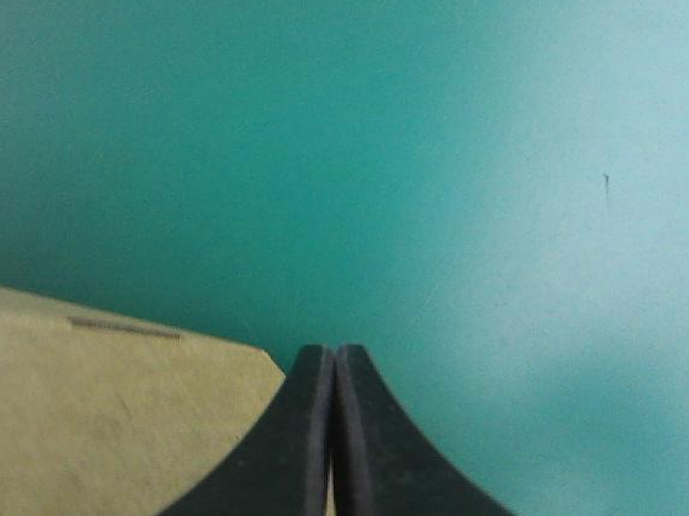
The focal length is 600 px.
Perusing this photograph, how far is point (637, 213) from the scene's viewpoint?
0.27m

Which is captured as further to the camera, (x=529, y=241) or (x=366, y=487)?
(x=529, y=241)

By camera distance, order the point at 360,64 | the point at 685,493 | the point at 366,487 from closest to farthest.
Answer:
the point at 366,487 → the point at 685,493 → the point at 360,64

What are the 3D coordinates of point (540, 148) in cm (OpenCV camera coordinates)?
(9.3, -5.2, 28.8)

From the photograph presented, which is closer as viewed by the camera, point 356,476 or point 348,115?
point 356,476

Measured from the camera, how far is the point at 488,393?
0.925ft

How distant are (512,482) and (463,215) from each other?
12.3 centimetres

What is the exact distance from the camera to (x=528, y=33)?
0.979ft

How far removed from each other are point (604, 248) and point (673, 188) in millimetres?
37

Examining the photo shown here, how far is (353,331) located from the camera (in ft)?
1.02

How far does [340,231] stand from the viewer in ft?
1.06

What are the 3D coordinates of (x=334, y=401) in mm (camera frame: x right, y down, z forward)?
(-2, 24, 100)

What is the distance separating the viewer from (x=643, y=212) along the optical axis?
0.870ft

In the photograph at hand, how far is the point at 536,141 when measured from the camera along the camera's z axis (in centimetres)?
28.9

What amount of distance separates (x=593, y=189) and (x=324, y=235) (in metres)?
0.13

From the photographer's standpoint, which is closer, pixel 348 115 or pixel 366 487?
pixel 366 487

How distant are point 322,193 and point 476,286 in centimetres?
9.8

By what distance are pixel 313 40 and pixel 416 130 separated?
88 mm

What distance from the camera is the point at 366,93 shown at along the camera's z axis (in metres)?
0.33

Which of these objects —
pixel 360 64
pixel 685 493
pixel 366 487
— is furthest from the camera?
pixel 360 64

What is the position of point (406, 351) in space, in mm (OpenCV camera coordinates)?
(31, 47, 302)

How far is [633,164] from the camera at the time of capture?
0.884 ft

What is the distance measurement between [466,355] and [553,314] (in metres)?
0.04
